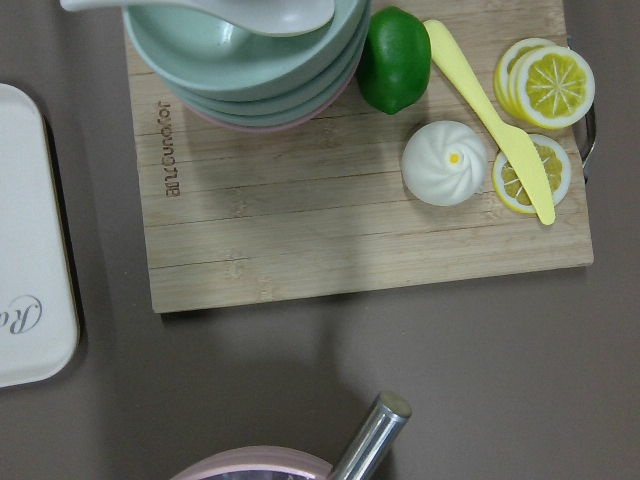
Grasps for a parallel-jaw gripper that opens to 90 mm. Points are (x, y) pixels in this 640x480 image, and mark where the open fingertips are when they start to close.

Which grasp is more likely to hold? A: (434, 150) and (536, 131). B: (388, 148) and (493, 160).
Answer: B

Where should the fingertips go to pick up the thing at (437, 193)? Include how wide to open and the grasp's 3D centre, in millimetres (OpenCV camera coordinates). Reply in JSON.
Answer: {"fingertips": [[413, 117], [466, 214]], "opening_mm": 80, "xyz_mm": [86, -53, 336]}

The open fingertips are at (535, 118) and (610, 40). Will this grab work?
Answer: No

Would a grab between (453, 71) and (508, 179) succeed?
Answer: No

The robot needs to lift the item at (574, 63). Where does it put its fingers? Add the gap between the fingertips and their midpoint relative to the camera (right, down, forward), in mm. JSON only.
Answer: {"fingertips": [[506, 35], [572, 137]], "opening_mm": 90, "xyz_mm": [162, -113, 344]}

